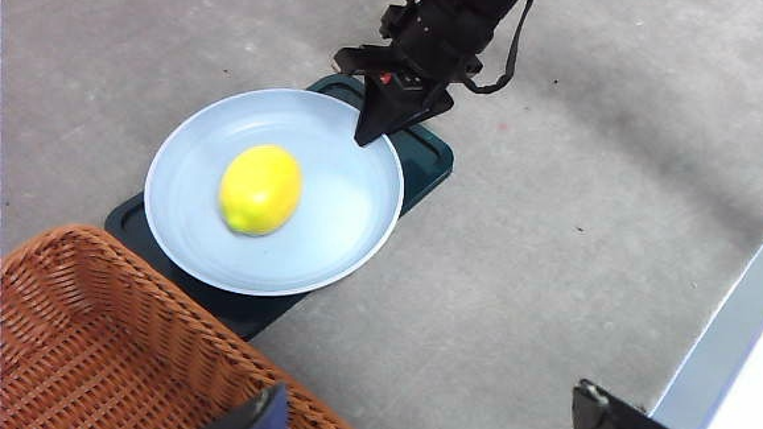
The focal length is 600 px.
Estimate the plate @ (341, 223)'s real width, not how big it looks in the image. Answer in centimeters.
Somewhere near 20.3 cm.

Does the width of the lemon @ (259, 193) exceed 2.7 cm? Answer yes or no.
Yes.

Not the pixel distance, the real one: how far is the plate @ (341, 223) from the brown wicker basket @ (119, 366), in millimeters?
195 mm or so.

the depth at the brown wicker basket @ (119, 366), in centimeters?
Somewhere near 41.4 cm.

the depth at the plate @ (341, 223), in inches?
Somewhere near 19.6 in.

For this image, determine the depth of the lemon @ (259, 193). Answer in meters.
0.454 m from the camera.

